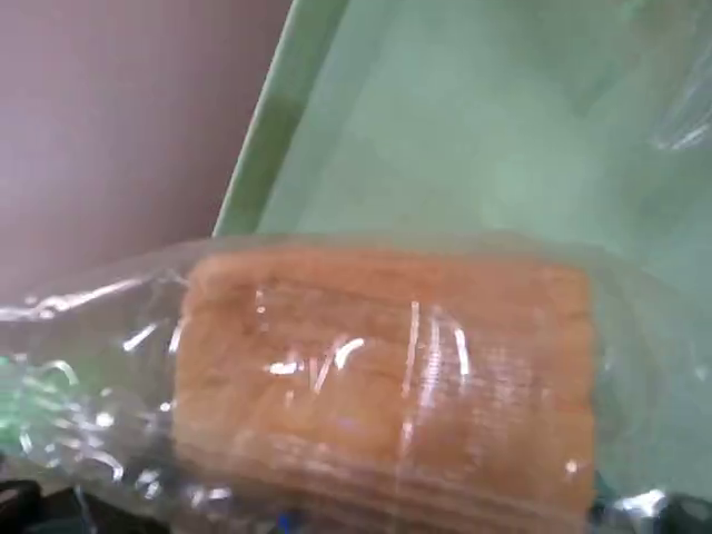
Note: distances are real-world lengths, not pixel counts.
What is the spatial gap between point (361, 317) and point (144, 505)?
62 millimetres

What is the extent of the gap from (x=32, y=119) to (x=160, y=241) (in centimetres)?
9.8

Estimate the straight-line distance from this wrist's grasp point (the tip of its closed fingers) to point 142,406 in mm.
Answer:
84

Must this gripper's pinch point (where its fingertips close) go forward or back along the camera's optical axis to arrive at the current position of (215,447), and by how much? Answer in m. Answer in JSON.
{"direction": "back", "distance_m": 0.040}

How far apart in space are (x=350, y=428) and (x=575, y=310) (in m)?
0.062

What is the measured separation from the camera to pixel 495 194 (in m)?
0.119

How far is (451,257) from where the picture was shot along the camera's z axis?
0.393 feet

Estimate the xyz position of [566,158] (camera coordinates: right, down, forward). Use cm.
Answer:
(5.3, -2.9, 10.8)

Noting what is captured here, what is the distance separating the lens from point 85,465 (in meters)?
0.164

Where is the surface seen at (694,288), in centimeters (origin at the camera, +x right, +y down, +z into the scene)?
(8.2, 0.4, 10.5)

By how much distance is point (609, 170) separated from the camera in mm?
105

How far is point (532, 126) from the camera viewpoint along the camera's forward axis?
110mm

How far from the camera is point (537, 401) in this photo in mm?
98

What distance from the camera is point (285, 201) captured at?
152 millimetres

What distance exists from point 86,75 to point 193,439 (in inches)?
6.43

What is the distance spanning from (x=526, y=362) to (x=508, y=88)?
6.9cm

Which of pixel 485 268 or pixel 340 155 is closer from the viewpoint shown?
pixel 485 268

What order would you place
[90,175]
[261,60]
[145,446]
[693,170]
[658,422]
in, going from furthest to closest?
[90,175], [145,446], [261,60], [658,422], [693,170]

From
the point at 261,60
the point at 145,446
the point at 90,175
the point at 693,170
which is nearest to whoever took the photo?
the point at 693,170

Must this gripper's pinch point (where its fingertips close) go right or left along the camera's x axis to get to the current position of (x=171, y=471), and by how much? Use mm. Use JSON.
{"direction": "left", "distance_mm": 43}

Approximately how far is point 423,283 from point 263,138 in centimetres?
7.4

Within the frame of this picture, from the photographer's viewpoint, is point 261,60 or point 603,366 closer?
point 603,366

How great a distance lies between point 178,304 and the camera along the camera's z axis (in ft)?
0.625

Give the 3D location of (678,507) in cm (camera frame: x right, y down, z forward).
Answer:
(6.4, 4.7, 8.6)

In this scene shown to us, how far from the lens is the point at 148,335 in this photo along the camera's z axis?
7.57 inches

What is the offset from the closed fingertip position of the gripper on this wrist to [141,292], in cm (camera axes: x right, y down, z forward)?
(-9.3, -4.2, 4.5)

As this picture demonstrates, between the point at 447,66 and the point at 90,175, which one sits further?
the point at 90,175
